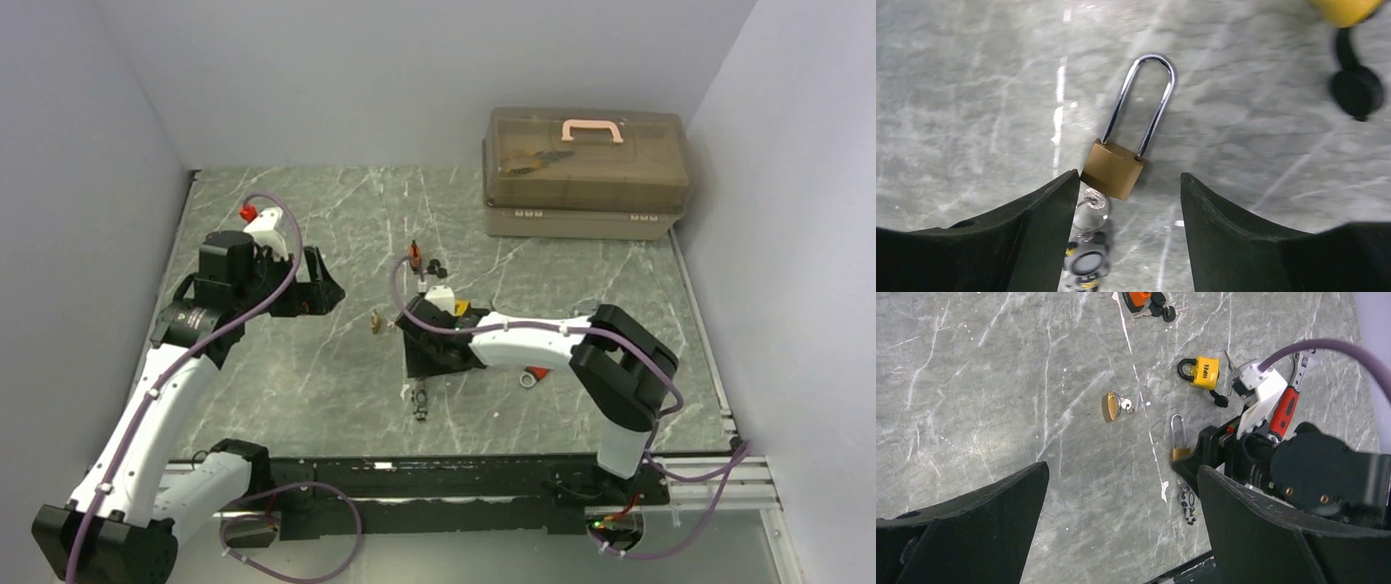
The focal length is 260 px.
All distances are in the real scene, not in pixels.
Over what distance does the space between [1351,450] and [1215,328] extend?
13.03 inches

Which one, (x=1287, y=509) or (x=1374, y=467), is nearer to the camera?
(x=1287, y=509)

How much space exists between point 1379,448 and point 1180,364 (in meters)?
0.586

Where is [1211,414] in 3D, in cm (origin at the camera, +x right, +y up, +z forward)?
(13.1, 4.2, 43.7)

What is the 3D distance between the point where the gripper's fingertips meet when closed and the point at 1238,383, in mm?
183

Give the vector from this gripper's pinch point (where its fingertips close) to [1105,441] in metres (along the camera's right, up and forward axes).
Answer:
(-0.032, 0.014, 0.216)

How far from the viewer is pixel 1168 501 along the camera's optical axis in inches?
15.79

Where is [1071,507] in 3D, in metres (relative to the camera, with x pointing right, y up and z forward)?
(-0.080, -0.090, 0.346)

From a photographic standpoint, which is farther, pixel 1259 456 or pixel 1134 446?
pixel 1134 446

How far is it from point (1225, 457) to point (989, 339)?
31.2cm

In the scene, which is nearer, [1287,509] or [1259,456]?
[1287,509]

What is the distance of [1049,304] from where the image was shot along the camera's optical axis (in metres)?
0.342

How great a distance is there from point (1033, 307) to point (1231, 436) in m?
0.291

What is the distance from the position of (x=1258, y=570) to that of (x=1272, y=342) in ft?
1.738

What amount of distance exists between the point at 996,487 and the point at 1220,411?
15.80 inches

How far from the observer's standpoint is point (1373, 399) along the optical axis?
24.79 inches

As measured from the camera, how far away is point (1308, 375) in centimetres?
53.5

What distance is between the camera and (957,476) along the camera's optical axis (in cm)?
29.7

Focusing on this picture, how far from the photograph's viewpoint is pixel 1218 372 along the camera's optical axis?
0.405 meters

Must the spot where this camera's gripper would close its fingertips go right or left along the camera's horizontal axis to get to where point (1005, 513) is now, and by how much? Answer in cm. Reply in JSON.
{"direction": "left", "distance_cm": 4.3}

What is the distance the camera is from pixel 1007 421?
12.57 inches

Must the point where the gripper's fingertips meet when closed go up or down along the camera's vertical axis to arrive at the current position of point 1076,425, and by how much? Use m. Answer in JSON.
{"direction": "up", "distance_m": 0.036}

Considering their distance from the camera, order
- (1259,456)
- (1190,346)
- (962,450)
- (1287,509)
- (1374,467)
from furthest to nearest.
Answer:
(1190,346), (962,450), (1259,456), (1374,467), (1287,509)

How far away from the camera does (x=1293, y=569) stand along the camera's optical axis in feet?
0.203

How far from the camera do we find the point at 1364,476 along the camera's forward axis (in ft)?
0.569

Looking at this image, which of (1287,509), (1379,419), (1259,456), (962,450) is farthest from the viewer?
(1379,419)

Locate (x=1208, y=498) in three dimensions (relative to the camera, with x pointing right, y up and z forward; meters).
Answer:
(0.037, -0.028, 0.128)
